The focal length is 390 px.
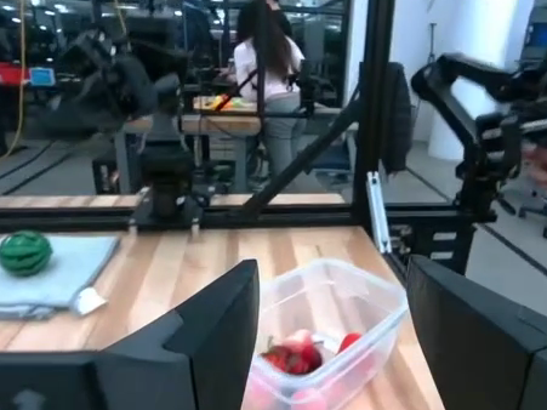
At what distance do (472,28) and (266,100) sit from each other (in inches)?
118.54

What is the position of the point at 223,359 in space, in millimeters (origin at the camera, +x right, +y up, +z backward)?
(-9, -29, -73)

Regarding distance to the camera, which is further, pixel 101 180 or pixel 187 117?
pixel 101 180

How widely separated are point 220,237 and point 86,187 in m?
2.91

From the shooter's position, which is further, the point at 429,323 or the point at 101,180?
the point at 101,180

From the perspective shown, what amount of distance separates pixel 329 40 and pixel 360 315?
477.7 centimetres

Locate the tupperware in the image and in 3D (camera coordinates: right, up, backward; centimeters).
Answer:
(354, 302), at (9.0, -10.8, -43.0)

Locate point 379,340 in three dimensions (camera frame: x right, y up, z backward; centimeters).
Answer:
(9.5, -12.1, -34.6)

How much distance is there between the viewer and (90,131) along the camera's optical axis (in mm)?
460

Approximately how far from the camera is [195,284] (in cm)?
55.5

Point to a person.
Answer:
[266,57]

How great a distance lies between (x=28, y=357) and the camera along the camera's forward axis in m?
0.04

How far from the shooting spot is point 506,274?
92.24 inches

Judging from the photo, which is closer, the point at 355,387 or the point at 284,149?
the point at 355,387

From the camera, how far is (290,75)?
2.16 metres

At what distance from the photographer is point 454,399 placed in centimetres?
7.9

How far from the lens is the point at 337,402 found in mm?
340

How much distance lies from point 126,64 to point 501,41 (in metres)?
4.51

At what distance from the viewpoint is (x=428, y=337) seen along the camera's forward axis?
0.09 m
